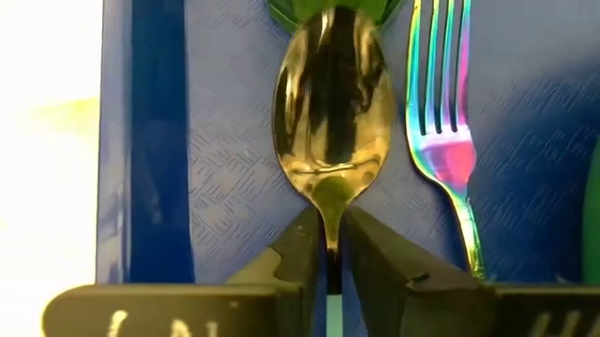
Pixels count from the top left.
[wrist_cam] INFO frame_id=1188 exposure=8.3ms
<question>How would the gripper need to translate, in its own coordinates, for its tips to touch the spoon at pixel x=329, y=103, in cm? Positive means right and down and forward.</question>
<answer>(-0.2, -4.3, 0.1)</answer>
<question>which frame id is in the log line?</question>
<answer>1188</answer>
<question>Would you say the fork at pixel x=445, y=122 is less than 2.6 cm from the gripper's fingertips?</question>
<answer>no</answer>
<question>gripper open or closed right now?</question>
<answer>closed, or nearly so</answer>
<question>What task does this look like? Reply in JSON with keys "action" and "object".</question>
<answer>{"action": "pick up or place", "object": "gold spoon"}</answer>
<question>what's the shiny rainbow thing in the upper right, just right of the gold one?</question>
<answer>a metal fork</answer>
